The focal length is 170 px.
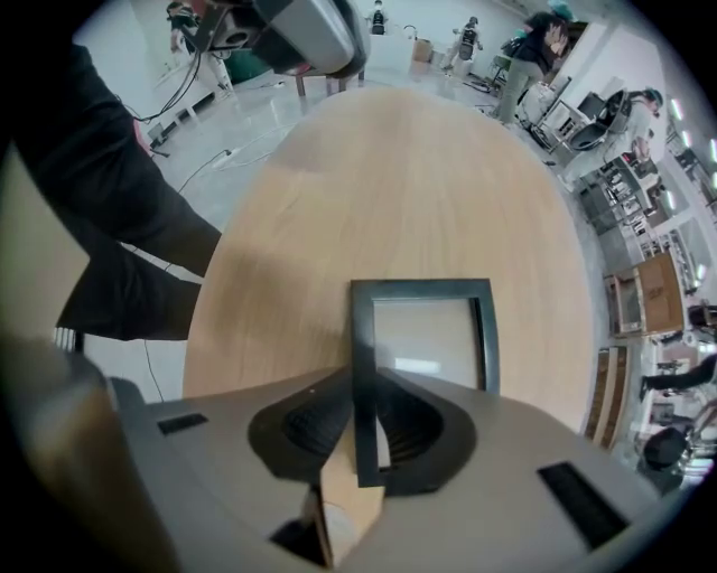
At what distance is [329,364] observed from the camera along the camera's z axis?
12.0 cm

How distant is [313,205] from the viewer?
0.15m

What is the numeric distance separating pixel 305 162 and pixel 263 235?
100mm

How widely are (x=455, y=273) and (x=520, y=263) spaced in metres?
0.09

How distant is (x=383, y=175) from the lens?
0.16 meters

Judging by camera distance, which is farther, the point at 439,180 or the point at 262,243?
the point at 439,180

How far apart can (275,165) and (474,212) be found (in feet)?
0.77

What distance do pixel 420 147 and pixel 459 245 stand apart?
0.15m

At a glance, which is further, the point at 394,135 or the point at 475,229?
the point at 394,135

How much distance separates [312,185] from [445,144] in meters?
0.20

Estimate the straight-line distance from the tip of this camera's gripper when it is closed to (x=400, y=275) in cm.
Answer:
7.4

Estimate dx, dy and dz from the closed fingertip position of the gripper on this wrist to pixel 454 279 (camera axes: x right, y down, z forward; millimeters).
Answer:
(83, -56, 27)

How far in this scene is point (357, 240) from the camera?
141 millimetres

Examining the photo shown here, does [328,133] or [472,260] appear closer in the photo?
[472,260]

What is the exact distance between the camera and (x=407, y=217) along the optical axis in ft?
0.49

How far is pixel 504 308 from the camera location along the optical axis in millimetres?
129

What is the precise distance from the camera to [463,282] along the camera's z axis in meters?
0.13

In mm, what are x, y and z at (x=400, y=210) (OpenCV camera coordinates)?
(33, -68, 150)

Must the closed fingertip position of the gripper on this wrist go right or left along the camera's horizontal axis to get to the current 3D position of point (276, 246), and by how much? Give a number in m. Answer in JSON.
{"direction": "left", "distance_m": 0.072}

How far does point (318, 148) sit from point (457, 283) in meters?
0.22

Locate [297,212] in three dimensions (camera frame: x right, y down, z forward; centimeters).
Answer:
(-6.4, -6.7, 14.5)

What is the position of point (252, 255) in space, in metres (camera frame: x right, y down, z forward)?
(-0.101, -0.024, 0.133)

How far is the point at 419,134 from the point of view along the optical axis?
188 millimetres

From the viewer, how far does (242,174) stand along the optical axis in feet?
2.24
